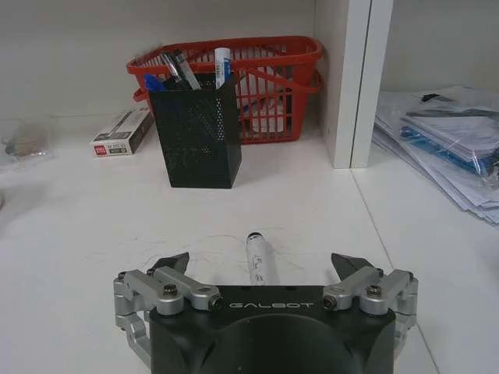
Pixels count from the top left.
Prompt: The pen cup width? Write numbers in words.
Response: Nine centimetres.

Prompt: Work out how far the red basket is from the camera's viewpoint. Write numbers in words.
Response: Thirty-five centimetres.

Prompt: How far away does the pen cup sit from the point where this was shot? Write numbers in words.
Response: Thirty centimetres.

Prompt: How far off is the red basket from the pen cup? Write numbers in words.
Response: Twelve centimetres.

